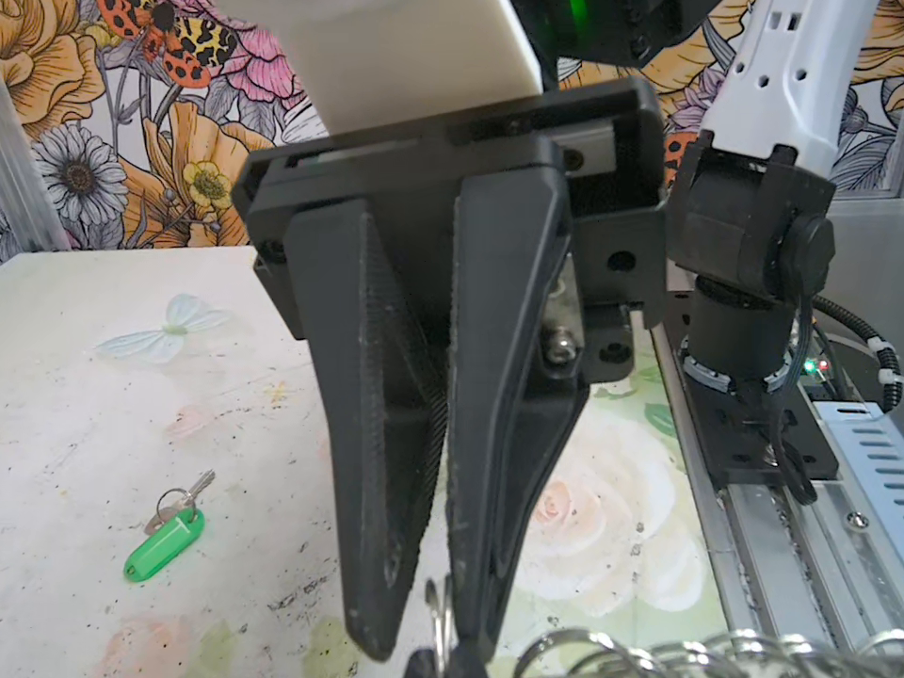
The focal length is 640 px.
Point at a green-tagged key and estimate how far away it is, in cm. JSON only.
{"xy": [177, 524], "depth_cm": 37.3}
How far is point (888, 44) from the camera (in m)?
0.607
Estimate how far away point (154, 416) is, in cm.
47.5
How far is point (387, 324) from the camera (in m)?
0.132
